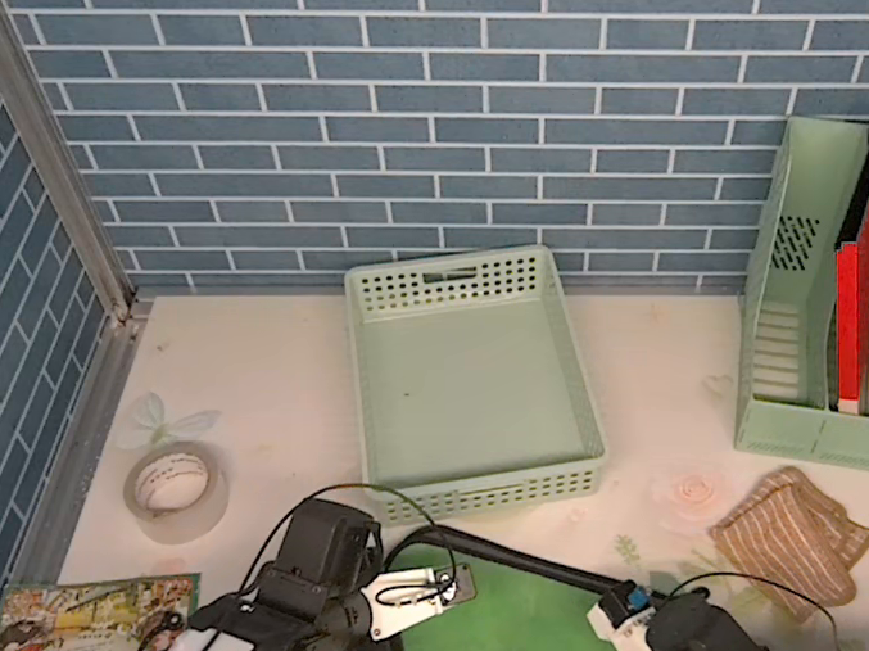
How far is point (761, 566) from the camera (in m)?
0.965
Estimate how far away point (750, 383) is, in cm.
116.1
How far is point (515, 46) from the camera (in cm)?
99.7
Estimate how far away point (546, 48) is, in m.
1.003
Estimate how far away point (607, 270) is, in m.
1.243
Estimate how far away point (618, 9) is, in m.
0.964
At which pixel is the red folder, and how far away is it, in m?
(854, 272), 0.888 m
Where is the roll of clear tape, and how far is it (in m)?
(179, 493), 1.030 m
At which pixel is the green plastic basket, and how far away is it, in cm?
(471, 396), 112.7 cm
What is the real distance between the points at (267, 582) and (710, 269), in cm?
75.7
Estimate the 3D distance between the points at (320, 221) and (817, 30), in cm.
62.1
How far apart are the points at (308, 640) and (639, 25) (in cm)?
68.7
